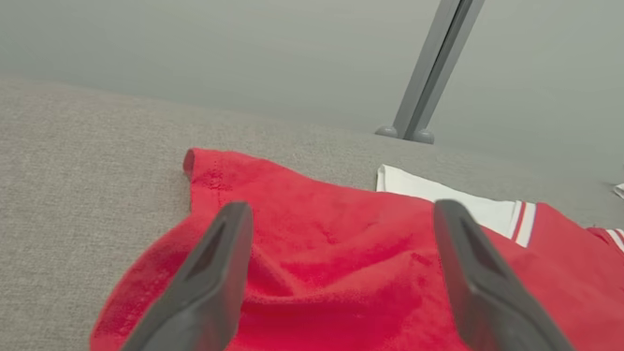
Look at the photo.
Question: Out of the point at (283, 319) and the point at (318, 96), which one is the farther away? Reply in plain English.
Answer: Farther: the point at (318, 96)

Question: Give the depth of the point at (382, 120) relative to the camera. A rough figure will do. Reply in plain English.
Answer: I'd estimate 0.78 meters.

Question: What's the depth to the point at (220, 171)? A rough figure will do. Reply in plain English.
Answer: Maybe 0.29 meters.

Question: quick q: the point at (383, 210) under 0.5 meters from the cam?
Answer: yes

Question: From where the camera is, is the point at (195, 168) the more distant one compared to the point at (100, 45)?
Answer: no

